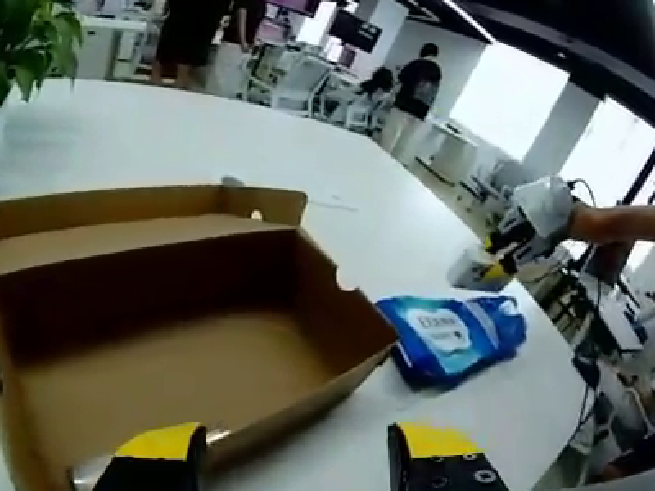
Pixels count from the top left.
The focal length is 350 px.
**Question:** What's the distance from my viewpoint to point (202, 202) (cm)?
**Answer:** about 42.6 cm

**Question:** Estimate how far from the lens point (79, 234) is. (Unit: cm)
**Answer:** about 26.8 cm

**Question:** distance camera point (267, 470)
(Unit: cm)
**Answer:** about 22.4 cm

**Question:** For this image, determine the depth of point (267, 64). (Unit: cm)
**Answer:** about 317.8 cm

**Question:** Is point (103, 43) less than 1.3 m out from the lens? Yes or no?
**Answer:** no

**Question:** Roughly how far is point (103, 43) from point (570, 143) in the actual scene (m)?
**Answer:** about 5.439 m

